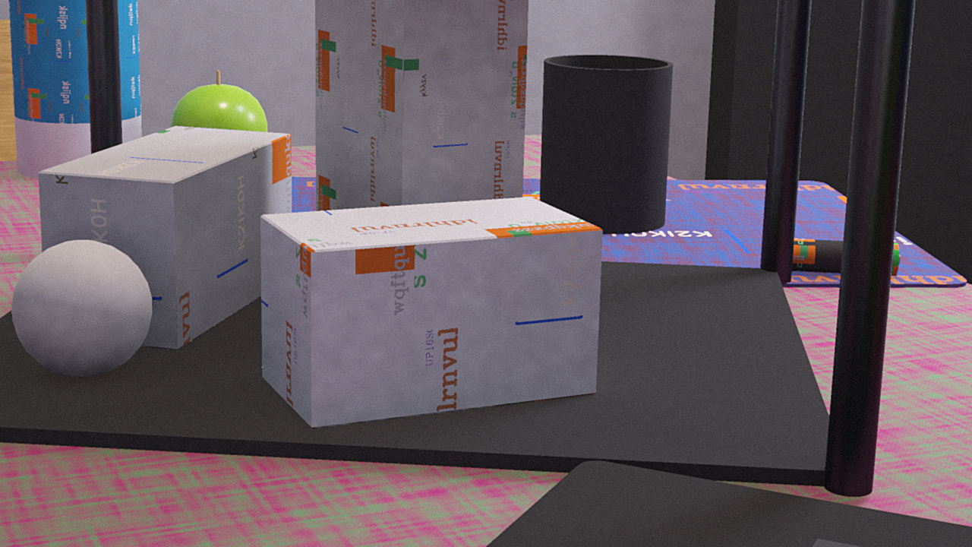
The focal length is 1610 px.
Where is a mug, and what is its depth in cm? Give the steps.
Location: (607, 140)
Edges: (541, 141), (668, 147)
Apparent size = √((668 - 541)² + (147 - 141)²) = 127 px
True size ≈ 7.9 cm
Distance from the camera = focal length · true size / apparent size = 1610 · 7.9 / 127 = 100.1 cm
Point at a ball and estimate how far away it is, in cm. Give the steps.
Location: (81, 308)
Edges: (20, 277), (143, 339)
Apparent size = √((143 - 20)² + (339 - 277)²) = 138 px
True size ≈ 5.5 cm
Distance from the camera = focal length · true size / apparent size = 1610 · 5.5 / 138 = 64.2 cm
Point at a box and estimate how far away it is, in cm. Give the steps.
Location: (428, 308)
Edges: (262, 323), (599, 300)
Apparent size = √((599 - 262)² + (323 - 300)²) = 338 px
True size ≈ 13.8 cm
Distance from the camera = focal length · true size / apparent size = 1610 · 13.8 / 338 = 65.7 cm
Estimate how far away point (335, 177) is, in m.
0.791
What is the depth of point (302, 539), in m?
0.538
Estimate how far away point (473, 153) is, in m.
0.740
